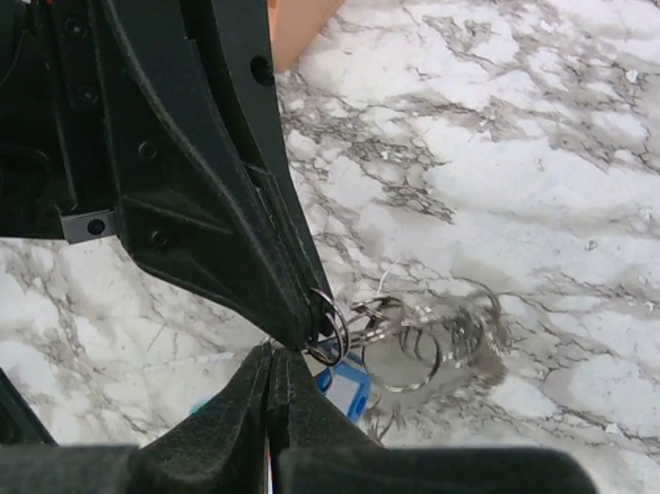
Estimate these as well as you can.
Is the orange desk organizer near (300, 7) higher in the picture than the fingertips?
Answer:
Yes.
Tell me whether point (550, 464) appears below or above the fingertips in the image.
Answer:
Point (550, 464) appears below the fingertips in the image.
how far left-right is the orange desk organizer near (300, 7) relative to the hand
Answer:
Maybe 1.6 cm right.
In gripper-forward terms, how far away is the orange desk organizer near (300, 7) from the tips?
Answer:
I'd say 44.1 cm.
